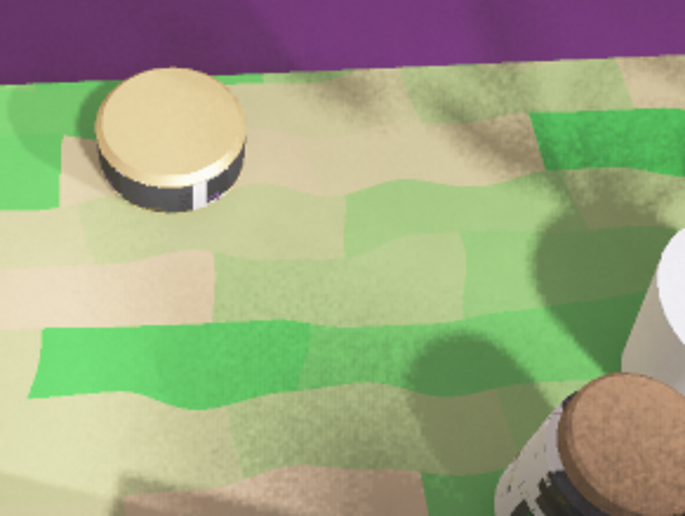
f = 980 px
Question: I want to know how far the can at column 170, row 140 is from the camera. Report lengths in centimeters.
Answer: 53.3 cm

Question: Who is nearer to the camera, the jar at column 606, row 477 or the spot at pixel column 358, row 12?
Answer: the jar at column 606, row 477

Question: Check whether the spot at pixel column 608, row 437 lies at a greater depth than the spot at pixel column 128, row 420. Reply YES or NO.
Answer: NO

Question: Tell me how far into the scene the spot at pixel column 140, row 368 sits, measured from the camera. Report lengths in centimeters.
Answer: 50.0 cm

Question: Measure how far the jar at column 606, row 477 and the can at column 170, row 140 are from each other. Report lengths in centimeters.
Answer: 28.1 cm

